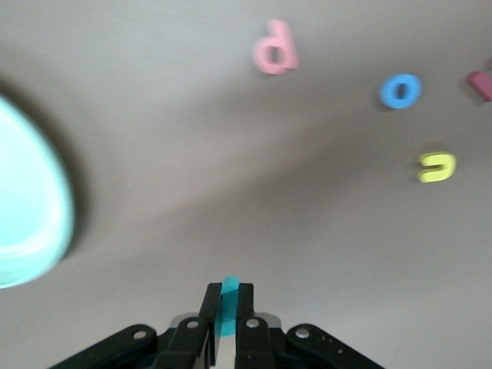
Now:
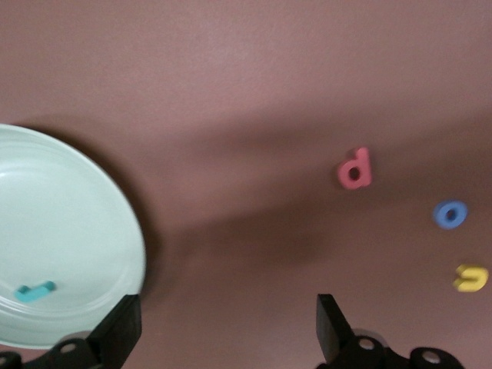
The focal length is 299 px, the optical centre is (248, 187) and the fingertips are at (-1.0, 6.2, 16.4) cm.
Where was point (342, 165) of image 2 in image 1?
[257, 45]
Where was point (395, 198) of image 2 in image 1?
[332, 80]
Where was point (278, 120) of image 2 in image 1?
out of view
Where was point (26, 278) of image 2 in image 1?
out of view
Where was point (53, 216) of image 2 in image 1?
out of view
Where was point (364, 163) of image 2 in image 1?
[286, 40]
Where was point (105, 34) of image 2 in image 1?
out of view
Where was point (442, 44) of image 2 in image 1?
out of view
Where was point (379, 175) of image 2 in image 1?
[308, 53]
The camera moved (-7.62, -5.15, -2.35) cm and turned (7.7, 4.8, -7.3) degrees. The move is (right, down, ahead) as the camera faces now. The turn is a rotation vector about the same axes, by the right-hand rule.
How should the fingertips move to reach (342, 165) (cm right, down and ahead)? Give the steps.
Same point in image 1: (257, 45)
Lens distortion: small
Without the rotation = (257, 45) rotated by (-7.7, -4.8, 7.3) degrees = (247, 92)
Disparity in x = 247 - 342 = -95 px
Pixels from centre = 247 - 248 = -1 px
Depth = (focal length * move right - pixels from centre * move ahead) / disparity = (299 * (-7.62) - (-1) * (-2.35)) / (-95) = (-2278.38 - 2.35) / (-95) = -2280.73 / (-95) = 24.0 cm
Right of the camera = (x - centre x) * depth / focal length = (342 - 248) * 24.0 / 299 = 7.5 cm
Down from the camera = (y - centre y) * depth / focal length = (165 - 187) * 24.0 / 299 = -1.8 cm
Offset = (right, down, depth) - fingertips = (7.5, -1.8, 24.0) - (-1.0, 6.2, 16.4) = (8.5, -8.0, 7.6) cm
Is that point where the fingertips would close? no
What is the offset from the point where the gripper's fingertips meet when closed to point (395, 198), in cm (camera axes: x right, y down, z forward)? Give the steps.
Same point in image 1: (332, 80)
Lens distortion: small
Without the rotation = (332, 80) rotated by (-7.7, -4.8, 7.3) degrees = (313, 134)
Disparity in x = 313 - 395 = -82 px
Pixels from centre = 313 - 248 = 65 px
Depth = (focal length * move right - pixels from centre * move ahead) / disparity = (299 * (-7.62) - 65 * (-2.35)) / (-82) = (-2278.38 - (-152.75)) / (-82) = -2125.63 / (-82) = 25.9 cm
Right of the camera = (x - centre x) * depth / focal length = (395 - 248) * 25.9 / 299 = 12.7 cm
Down from the camera = (y - centre y) * depth / focal length = (198 - 187) * 25.9 / 299 = 1.0 cm
Offset = (right, down, depth) - fingertips = (12.7, 1.0, 25.9) - (-1.0, 6.2, 16.4) = (13.7, -5.2, 9.5) cm
Is that point where the fingertips would close? no
